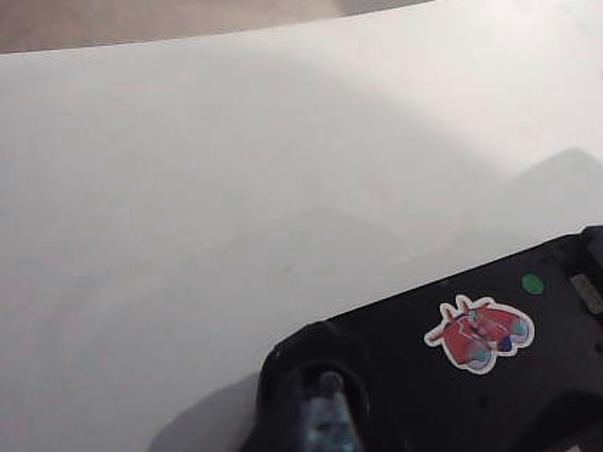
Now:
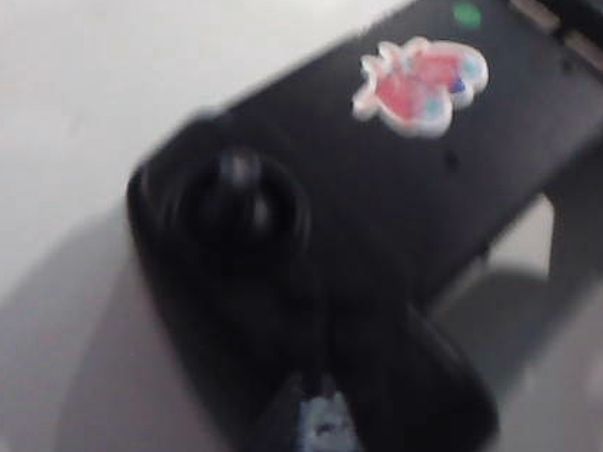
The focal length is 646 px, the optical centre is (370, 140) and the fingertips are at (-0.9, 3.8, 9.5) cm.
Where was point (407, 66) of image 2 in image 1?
[473, 319]
